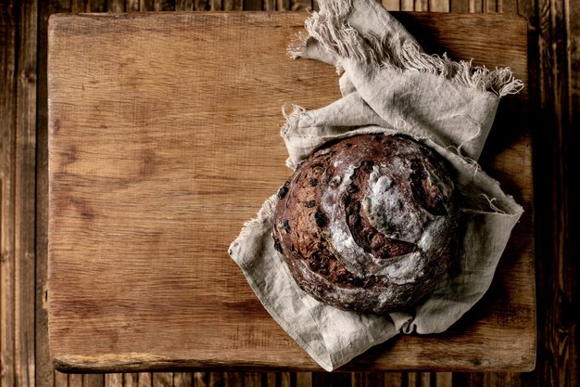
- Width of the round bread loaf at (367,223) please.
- 0.185 m.
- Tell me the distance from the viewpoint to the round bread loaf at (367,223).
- 0.855 m.
